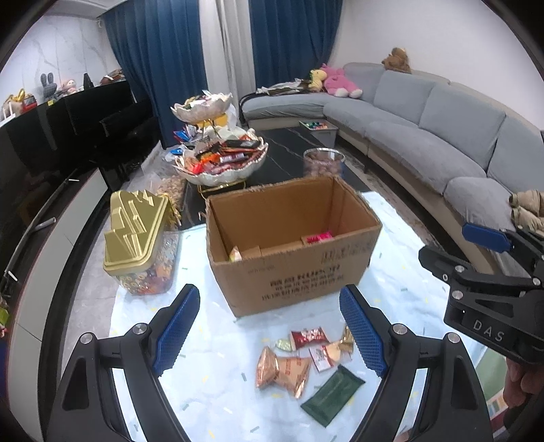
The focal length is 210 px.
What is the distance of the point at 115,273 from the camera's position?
31.1 centimetres

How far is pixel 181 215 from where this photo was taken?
0.57m

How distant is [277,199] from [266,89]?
2001 mm

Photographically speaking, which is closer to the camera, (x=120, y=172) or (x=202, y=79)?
(x=120, y=172)

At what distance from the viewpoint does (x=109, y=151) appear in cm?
133.3

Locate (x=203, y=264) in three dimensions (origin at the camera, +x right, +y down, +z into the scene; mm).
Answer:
(-142, 71, 429)

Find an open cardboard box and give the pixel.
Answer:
(292, 245)

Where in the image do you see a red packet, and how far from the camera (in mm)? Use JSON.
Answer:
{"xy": [308, 337], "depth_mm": 288}

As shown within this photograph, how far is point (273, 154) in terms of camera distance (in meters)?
0.81

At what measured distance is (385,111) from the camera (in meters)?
1.50

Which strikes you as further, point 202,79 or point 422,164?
point 202,79

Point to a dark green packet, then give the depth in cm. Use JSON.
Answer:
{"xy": [333, 394], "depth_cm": 22.2}

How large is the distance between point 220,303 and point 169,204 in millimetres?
261

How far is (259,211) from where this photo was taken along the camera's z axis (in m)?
0.37

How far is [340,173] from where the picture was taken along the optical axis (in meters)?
0.44

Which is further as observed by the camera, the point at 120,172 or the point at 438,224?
the point at 120,172

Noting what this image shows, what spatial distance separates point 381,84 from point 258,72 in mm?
1470

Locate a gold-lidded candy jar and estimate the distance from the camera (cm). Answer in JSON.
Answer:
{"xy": [139, 238], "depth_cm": 32.7}

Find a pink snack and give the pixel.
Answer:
[319,237]

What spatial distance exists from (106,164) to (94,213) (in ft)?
1.64

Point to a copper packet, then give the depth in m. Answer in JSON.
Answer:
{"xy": [284, 371], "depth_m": 0.234}

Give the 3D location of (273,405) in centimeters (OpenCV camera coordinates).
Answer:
(0.5, 25.2, 22.5)

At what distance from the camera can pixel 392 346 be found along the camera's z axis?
65 mm
